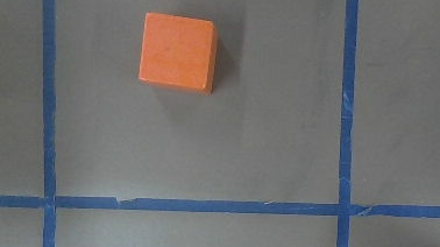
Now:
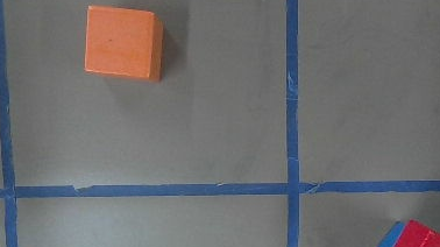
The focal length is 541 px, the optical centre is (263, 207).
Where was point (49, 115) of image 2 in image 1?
[95, 124]
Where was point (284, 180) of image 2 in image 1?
[335, 200]
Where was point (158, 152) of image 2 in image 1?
[206, 166]
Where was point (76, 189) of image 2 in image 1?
[119, 201]
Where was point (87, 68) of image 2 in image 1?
[142, 76]
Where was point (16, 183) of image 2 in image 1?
[57, 192]
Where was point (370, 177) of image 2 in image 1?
[425, 202]
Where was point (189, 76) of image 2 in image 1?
[241, 89]
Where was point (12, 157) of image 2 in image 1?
[54, 166]
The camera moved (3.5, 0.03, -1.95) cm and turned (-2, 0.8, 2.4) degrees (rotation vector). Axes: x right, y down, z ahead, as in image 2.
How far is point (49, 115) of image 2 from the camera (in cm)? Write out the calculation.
In image 1: (95, 124)
Lens distortion: small
With the camera's turn undone = (95, 124) rotated by (2, -0.8, -2.4) degrees = (82, 112)
Disparity in x = 82 - 49 = 33 px
Pixels from centre = 82 - 263 = -181 px
Depth = (focal length × move right - pixels from centre × move ahead) / disparity = (541 × 3.5 - (-181) × (-1.95)) / 33 = (1893.5 - 352.95) / 33 = 1540.55 / 33 = 46.7 cm
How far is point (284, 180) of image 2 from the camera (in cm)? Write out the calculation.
In image 1: (335, 200)
Lens distortion: small
With the camera's turn undone = (335, 200) rotated by (2, -0.8, -2.4) degrees = (327, 178)
Disparity in x = 327 - 284 = 43 px
Pixels from centre = 327 - 263 = 64 px
Depth = (focal length × move right - pixels from centre × move ahead) / disparity = (541 × 3.5 - 64 × (-1.95)) / 43 = (1893.5 - (-124.8)) / 43 = 2018.3 / 43 = 46.9 cm
